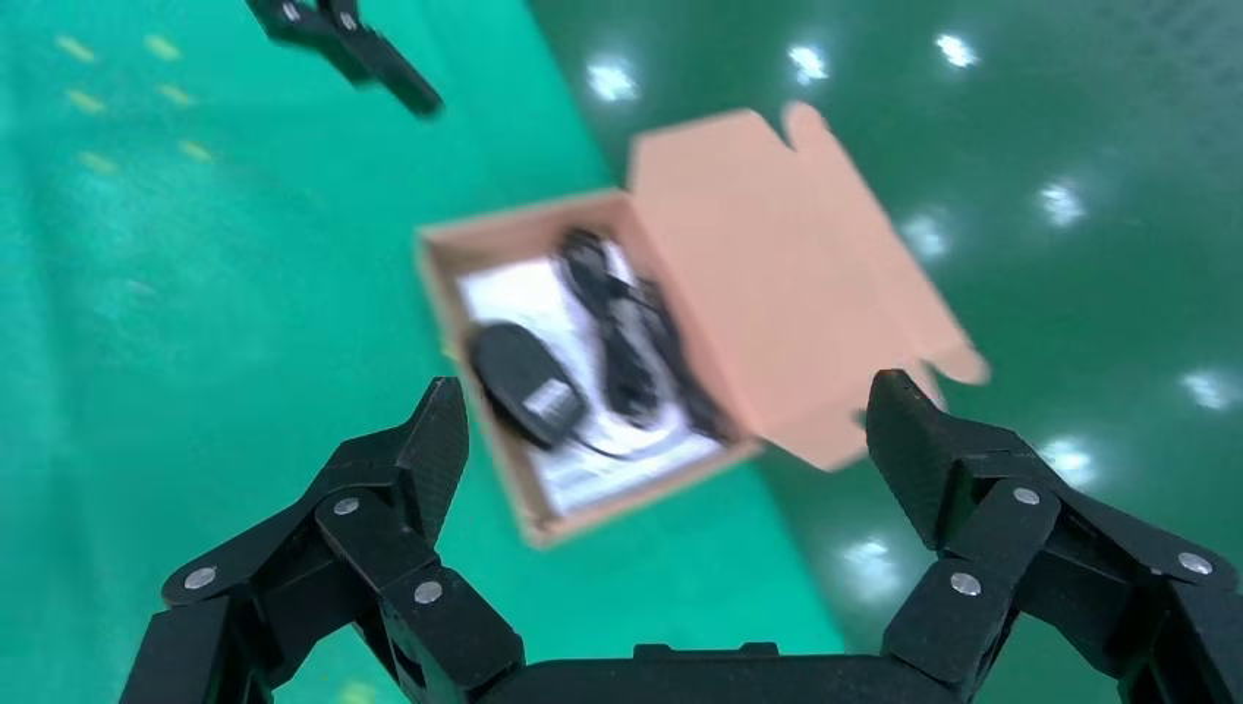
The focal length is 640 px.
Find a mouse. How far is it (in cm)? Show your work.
Location: (522, 385)
Edges: (481, 325), (566, 441)
Span in pixels = √((566 − 481)² + (441 − 325)²) = 144 px
Physical span ≈ 10.8 cm
Distance = focal length × physical span ÷ span in pixels = 640 × 10.8 ÷ 144 = 48.0 cm
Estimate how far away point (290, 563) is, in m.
0.10
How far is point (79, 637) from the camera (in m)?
0.36
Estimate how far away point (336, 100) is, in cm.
56.8
